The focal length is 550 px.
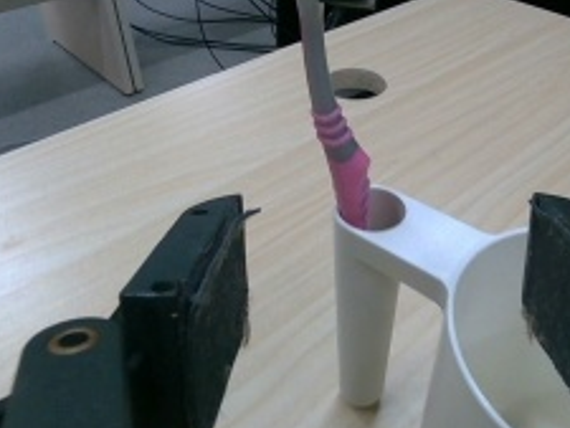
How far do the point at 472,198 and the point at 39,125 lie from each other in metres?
1.49

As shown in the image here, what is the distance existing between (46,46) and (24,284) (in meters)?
1.88

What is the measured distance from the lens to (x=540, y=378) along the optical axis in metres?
0.18

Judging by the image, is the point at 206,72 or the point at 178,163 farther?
the point at 206,72

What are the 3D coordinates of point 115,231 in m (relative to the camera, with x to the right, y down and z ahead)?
(-0.087, 0.009, 0.298)

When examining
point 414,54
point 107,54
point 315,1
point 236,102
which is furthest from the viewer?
point 107,54

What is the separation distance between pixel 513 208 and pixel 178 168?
0.645ft

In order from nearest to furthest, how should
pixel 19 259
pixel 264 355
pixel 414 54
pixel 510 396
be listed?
1. pixel 510 396
2. pixel 264 355
3. pixel 19 259
4. pixel 414 54

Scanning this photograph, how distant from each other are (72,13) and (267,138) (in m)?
1.54

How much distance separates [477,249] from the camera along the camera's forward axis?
0.14 m

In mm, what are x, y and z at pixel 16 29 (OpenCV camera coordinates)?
(-947, -661, 2043)

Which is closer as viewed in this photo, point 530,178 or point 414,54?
point 530,178

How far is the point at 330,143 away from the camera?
13.9cm

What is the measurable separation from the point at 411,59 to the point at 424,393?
0.30 metres

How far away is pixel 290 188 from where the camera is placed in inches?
12.52

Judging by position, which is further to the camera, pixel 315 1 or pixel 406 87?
pixel 406 87

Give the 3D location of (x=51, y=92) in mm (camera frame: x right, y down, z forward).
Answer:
(-683, -362, 1699)

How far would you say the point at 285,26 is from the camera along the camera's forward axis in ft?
4.90

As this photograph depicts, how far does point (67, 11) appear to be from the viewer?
66.47 inches

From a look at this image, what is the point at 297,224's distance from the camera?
0.29 meters

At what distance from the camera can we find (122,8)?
58.52 inches

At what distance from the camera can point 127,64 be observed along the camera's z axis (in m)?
1.58

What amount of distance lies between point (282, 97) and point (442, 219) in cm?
26.6
